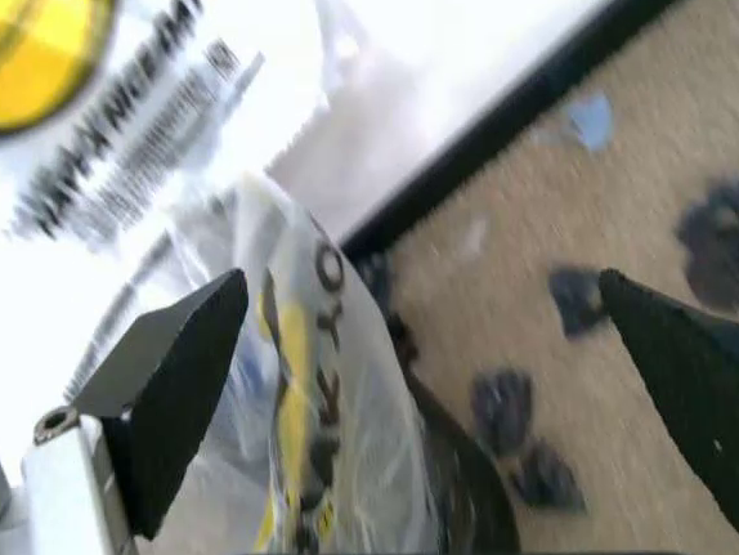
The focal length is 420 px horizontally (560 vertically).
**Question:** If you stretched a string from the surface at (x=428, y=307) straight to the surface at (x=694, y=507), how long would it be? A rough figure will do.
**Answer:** ~26 centimeters

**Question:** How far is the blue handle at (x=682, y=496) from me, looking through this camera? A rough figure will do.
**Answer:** no blue handle in this image

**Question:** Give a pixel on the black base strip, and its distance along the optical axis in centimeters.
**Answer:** (x=537, y=104), 44 centimeters

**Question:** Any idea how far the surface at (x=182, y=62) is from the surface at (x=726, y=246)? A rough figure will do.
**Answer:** ~42 centimeters

